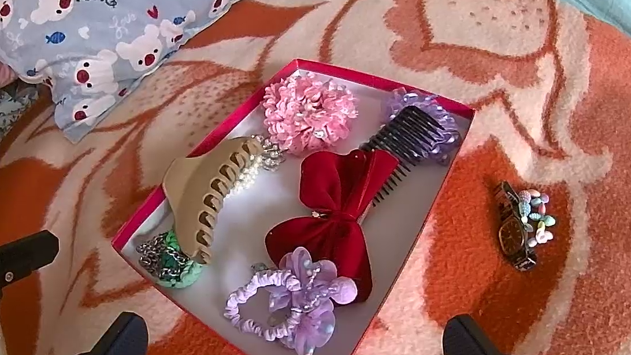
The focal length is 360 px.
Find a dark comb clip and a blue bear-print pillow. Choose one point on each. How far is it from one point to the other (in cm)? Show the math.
Dark comb clip: pixel (412, 133), depth ≈ 28.8 cm
Blue bear-print pillow: pixel (97, 15), depth ≈ 37.9 cm
Gap in the image plane ≈ 41.8 cm
Depth gap = 37.9 - 28.8 = 9.1 cm
Total distance = √(gap in the image plane² + depth gap²) = √(41.8² + 9.1²) = 42.8 cm
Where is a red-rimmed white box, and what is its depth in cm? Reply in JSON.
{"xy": [393, 226], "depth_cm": 27.0}
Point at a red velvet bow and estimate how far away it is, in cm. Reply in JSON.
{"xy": [338, 188], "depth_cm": 27.3}
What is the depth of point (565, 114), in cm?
31.1
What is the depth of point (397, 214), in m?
0.276
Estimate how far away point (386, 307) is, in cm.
24.1
